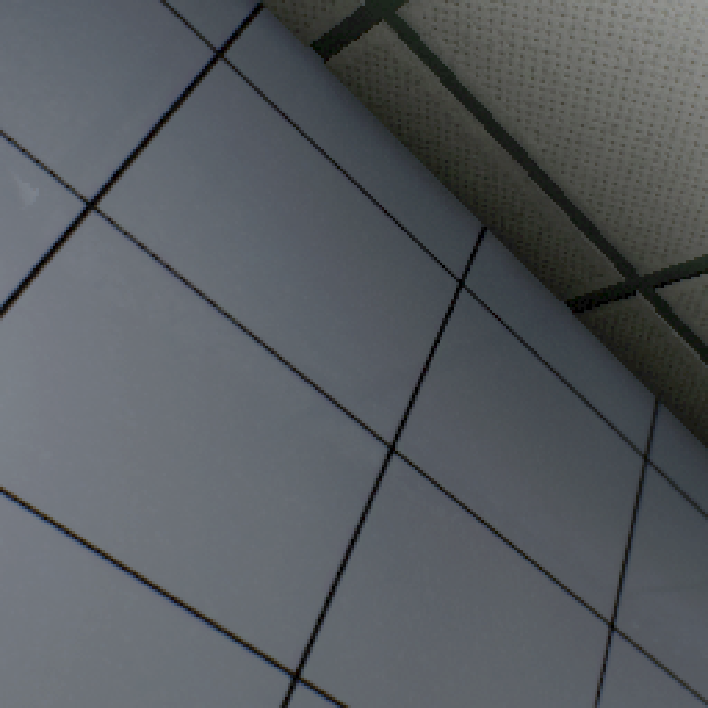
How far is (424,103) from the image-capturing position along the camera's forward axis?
2.07m

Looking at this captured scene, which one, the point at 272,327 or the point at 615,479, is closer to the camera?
the point at 272,327

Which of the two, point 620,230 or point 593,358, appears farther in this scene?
point 593,358

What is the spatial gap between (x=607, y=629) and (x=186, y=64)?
170 cm

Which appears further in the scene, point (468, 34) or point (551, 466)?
point (551, 466)

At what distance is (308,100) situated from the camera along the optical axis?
205 centimetres

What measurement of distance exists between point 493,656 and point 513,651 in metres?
0.06

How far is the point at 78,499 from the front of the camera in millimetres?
1587

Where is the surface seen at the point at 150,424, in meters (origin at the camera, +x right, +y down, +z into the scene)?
(-0.36, 0.11, 1.68)

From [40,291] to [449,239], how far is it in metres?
1.04

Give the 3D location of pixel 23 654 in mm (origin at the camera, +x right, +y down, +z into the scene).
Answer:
(-489, 437, 1500)

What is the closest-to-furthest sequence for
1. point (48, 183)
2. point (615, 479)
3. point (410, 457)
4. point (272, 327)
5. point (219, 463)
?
point (48, 183), point (219, 463), point (272, 327), point (410, 457), point (615, 479)

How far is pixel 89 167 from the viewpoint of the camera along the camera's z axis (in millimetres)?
1697

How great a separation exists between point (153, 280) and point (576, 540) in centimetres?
127

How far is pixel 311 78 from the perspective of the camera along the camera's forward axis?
6.79ft

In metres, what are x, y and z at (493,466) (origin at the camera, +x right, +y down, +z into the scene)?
(0.35, 0.26, 2.18)

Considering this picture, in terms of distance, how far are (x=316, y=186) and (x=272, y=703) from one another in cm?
104

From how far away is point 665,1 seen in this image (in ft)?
5.25

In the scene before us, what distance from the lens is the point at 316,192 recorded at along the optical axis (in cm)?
202

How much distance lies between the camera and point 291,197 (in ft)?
6.46

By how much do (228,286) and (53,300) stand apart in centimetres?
35

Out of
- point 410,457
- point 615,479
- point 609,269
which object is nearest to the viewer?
point 410,457

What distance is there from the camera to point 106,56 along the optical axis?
5.77 ft
